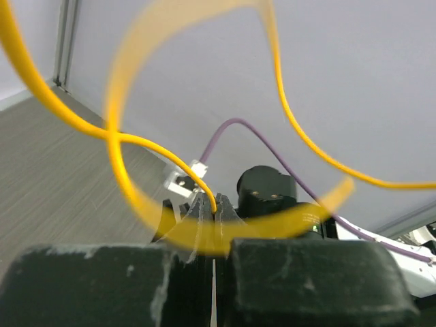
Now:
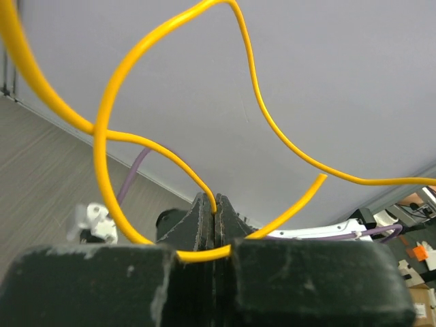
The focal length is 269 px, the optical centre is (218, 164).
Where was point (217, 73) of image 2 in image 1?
[257, 71]
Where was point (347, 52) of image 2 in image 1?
[395, 53]
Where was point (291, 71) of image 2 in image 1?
[333, 71]
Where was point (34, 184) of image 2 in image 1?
[76, 168]
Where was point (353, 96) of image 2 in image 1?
[398, 99]
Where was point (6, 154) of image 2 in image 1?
[54, 138]
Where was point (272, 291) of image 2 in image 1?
on the gripper
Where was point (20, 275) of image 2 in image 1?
on the gripper
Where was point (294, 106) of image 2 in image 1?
[334, 108]
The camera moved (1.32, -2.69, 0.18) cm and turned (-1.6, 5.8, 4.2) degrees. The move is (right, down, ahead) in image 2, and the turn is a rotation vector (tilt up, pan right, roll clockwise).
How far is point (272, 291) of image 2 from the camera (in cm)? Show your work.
Match in image 1: it moves with the camera, so can't triangulate
Estimated depth ≈ 3.0 cm
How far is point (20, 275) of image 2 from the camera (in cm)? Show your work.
Match in image 1: it moves with the camera, so can't triangulate
Estimated depth ≈ 3.1 cm
